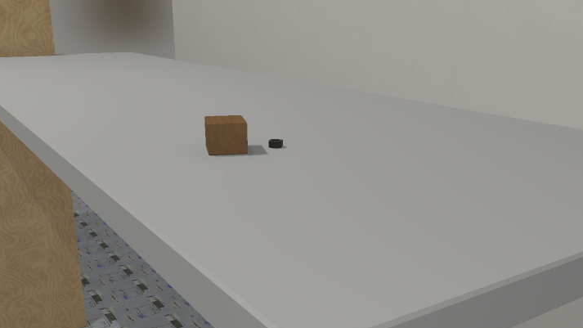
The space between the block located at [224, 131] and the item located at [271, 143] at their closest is 2.4 cm.
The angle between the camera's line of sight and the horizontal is 14 deg.
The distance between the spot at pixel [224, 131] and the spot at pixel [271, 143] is 5.5 cm.
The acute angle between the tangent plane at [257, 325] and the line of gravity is 1 deg.
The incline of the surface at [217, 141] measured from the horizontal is 90 deg.
